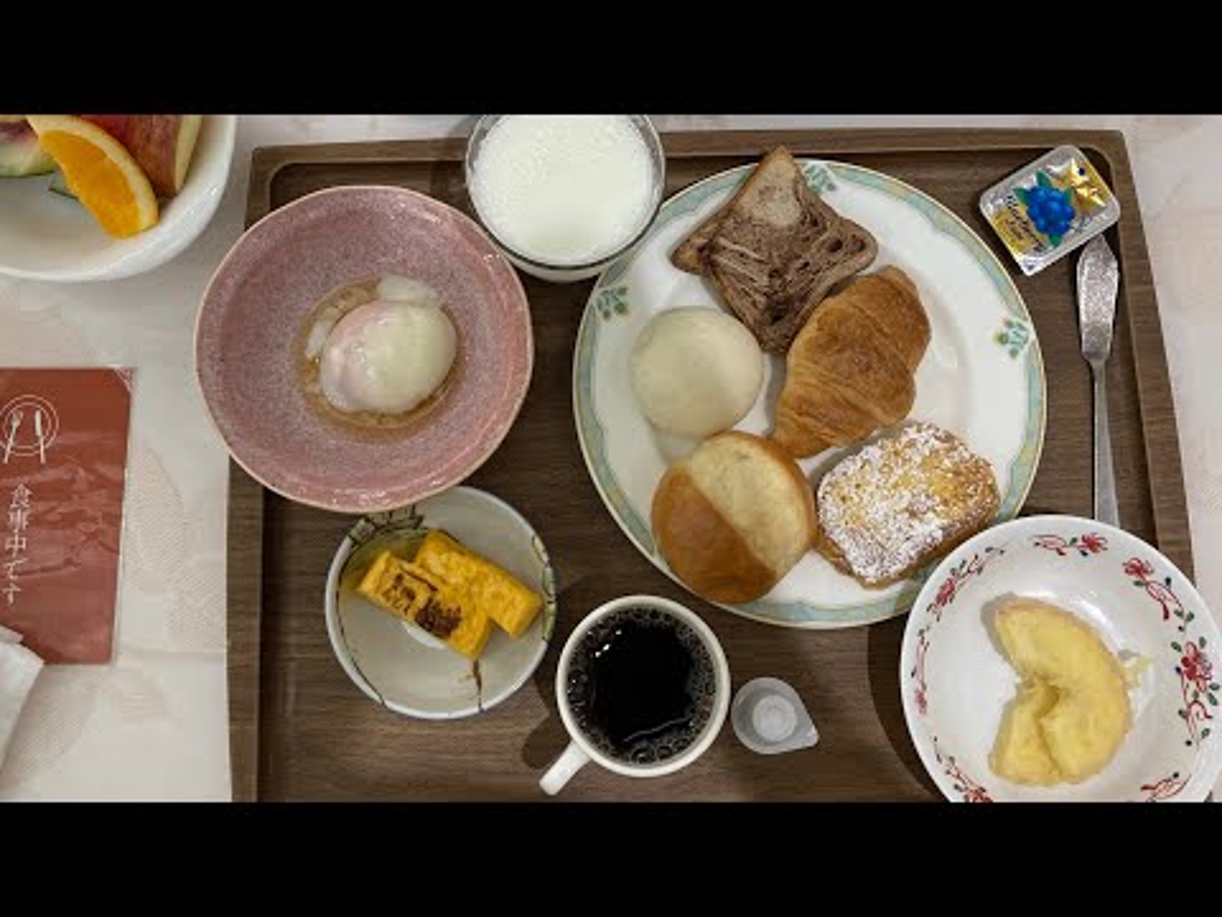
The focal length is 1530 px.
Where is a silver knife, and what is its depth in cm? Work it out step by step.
Location: (1095, 355)
Endpoints: (1095, 238), (1108, 523)
Size in pixels = sqrt((1108 - 1095)^2 + (523 - 238)^2) = 285 px
Actual size: about 14.6 cm
Depth = focal length * actual size / size in pixels = 1530 * 14.6 / 285 = 78.4 cm
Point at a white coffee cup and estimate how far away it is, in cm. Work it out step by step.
Location: (586, 745)
Endpoints: (546, 790), (706, 625)
Size in pixels = sqrt((706 - 546)^2 + (790 - 625)^2) = 230 px
Actual size: about 10.4 cm
Depth = focal length * actual size / size in pixels = 1530 * 10.4 / 230 = 69.2 cm
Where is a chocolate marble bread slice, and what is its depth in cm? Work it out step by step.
Location: (775, 250)
Endpoints: (731, 309), (818, 197)
Size in pixels = sqrt((818 - 731)^2 + (309 - 197)^2) = 142 px
Actual size: about 7.1 cm
Depth = focal length * actual size / size in pixels = 1530 * 7.1 / 142 = 76.5 cm
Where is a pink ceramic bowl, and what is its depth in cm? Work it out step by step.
Location: (286, 304)
Endpoints: (202, 388), (525, 304)
Size in pixels = sqrt((525 - 202)^2 + (388 - 304)^2) = 334 px
Actual size: about 15.6 cm
Depth = focal length * actual size / size in pixels = 1530 * 15.6 / 334 = 71.5 cm
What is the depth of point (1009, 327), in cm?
77.4
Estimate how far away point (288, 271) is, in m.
0.719
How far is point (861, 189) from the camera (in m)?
0.782
